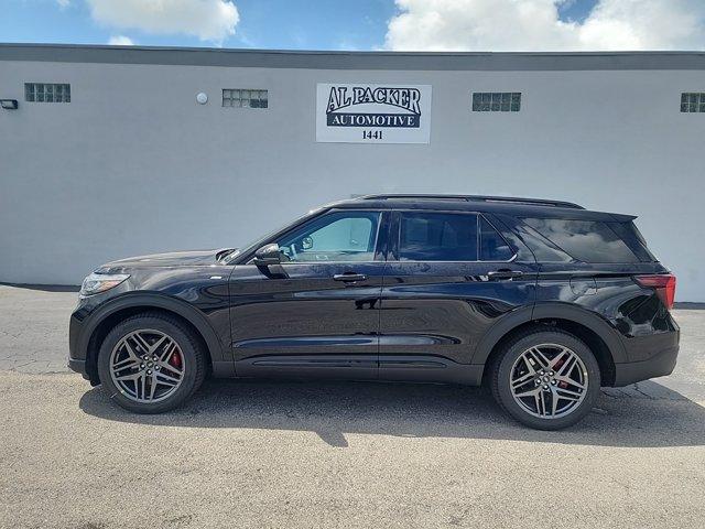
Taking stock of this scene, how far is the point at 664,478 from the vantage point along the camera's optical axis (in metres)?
3.22

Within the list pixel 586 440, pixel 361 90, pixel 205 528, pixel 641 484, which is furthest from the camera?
pixel 361 90

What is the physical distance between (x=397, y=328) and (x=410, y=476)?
1140 mm

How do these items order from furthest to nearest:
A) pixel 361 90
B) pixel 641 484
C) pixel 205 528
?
pixel 361 90
pixel 641 484
pixel 205 528

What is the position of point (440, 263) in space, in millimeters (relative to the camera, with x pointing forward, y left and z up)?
(3990, -689, 4)

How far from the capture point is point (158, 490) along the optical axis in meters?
2.96

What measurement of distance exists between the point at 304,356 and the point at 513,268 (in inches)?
70.0

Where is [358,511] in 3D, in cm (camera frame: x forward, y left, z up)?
(280, -3, -136)

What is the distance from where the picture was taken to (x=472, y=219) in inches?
161

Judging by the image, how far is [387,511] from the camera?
2.80m

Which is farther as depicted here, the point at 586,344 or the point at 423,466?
the point at 586,344

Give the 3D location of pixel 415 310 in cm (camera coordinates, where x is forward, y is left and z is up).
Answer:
(394, -49, -35)

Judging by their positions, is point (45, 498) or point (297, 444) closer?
point (45, 498)

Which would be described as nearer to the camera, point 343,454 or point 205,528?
point 205,528

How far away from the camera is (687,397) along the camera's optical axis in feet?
15.8

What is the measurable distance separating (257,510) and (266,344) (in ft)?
4.71

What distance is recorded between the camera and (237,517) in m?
2.72

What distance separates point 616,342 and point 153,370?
11.9 feet

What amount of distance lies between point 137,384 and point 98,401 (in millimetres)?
527

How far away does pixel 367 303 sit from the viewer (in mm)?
3949

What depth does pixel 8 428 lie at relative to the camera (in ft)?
12.2

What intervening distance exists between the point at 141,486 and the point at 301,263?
6.15 feet

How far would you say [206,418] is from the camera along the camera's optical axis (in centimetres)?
400
